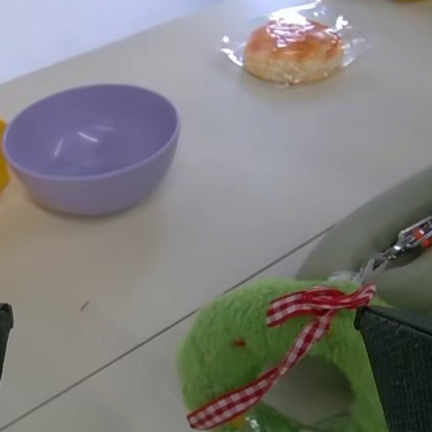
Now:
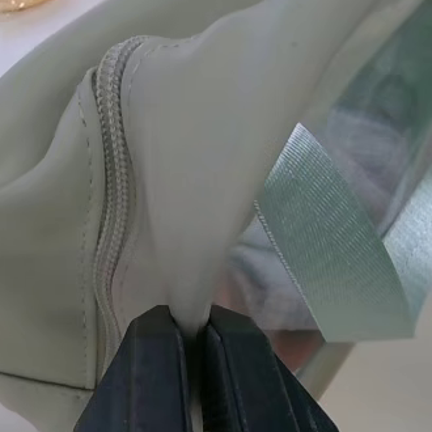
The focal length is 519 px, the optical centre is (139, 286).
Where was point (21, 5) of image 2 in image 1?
[295, 81]
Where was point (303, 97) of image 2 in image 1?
moved
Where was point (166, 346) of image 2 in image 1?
on the gripper
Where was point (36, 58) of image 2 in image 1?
out of view
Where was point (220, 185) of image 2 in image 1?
out of view
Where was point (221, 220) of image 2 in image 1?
moved
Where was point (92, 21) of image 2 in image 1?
out of view
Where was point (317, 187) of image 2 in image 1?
out of view
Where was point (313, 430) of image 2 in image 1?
on the gripper
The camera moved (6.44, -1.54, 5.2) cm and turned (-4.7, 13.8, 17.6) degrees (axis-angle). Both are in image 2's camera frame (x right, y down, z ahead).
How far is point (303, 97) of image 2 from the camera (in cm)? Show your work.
In image 1: it moved, so can't triangulate
Depth by eye: about 8.7 cm
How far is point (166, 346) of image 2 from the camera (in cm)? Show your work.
In image 1: it moves with the camera, so can't triangulate
Depth by eye: about 7.6 cm
